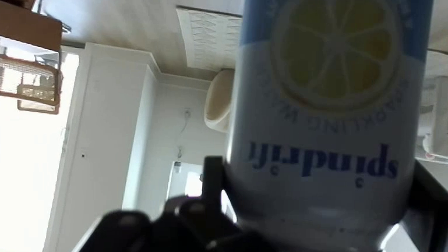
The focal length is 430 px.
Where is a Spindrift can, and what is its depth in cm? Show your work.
Location: (329, 71)
Opposite edges: (235, 72), (420, 94)
Size in pixels = √((420 − 235)² + (94 − 72)²) = 186 px
Physical size ≈ 5.7 cm
Distance = focal length × physical size / size in pixels = 430 × 5.7 / 186 = 13.2 cm
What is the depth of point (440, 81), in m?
3.958
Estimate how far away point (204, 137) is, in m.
5.599
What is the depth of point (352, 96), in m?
0.123
